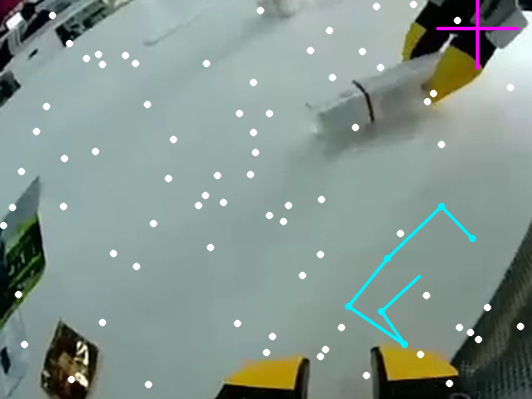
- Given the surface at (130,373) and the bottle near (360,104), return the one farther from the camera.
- The bottle near (360,104), I'd say.
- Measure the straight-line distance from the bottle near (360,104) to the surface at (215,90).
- ~16.3 cm
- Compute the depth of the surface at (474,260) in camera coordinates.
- About 14.8 cm.
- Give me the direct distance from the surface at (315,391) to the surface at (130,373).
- Straight line: 11.5 cm.
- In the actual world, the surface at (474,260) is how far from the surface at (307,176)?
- 11.9 cm or so.
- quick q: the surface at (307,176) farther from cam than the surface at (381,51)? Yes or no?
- no
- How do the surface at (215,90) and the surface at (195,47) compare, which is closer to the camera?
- The surface at (215,90), by the look of it.
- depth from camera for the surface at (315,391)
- The surface at (315,391) sits about 13.7 cm away.
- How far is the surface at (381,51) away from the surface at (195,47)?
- It's about 25.3 cm.
